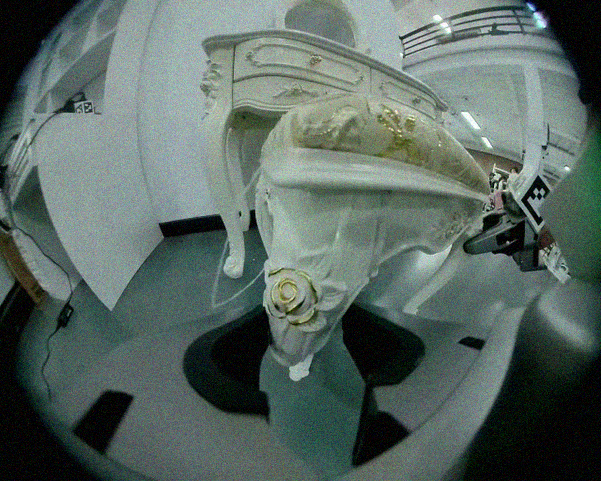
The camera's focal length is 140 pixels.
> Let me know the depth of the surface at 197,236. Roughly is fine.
727 millimeters.
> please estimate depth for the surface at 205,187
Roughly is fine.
665 millimeters.
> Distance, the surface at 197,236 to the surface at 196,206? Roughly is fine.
176 millimeters.
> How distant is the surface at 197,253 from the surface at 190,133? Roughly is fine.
617 millimeters.
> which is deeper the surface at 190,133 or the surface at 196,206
The surface at 196,206.
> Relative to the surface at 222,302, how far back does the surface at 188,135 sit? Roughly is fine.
78 millimeters.
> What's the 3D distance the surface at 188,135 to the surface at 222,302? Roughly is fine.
795 millimeters.
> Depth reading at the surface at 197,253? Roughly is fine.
615 millimeters.
